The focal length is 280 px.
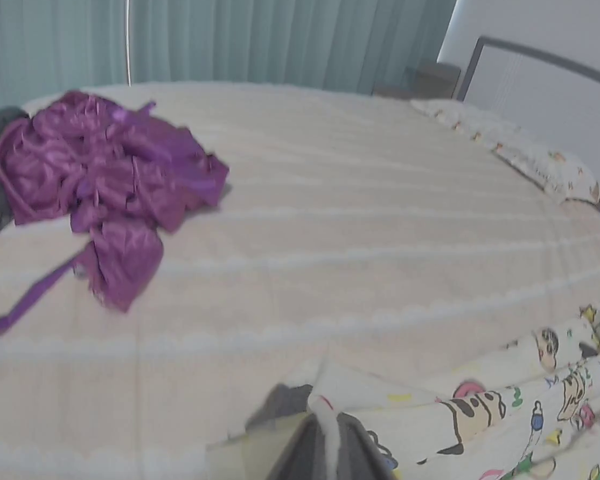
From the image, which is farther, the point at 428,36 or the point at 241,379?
the point at 428,36

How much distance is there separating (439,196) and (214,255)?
349 millimetres

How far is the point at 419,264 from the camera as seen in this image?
27.0cm

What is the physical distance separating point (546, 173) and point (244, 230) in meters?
0.805

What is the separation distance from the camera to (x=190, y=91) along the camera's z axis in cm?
82.5

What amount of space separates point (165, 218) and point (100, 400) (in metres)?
0.167

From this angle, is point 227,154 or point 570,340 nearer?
point 570,340

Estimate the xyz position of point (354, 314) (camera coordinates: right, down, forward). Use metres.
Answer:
(0.043, 0.059, 0.212)

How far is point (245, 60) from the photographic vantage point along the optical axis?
1.219 m

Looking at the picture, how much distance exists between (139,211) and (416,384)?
0.276 metres

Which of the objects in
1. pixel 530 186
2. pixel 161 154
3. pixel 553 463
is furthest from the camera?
pixel 530 186

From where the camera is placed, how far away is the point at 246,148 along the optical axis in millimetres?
453

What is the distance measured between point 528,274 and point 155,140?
482mm

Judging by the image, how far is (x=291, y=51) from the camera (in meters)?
1.253

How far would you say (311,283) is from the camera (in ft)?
0.769

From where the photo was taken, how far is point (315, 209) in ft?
1.076

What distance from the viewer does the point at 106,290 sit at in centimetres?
19.2

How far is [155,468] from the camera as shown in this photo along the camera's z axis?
0.113 m

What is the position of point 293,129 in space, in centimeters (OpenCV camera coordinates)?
(-1.6, -23.3, 57.5)

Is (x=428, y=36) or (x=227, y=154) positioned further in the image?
(x=428, y=36)

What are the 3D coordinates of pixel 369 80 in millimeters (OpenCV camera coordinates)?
(388, -948, 1504)

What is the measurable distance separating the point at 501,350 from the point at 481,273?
11.1cm

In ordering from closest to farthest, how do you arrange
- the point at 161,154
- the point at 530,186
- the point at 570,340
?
the point at 570,340 → the point at 161,154 → the point at 530,186
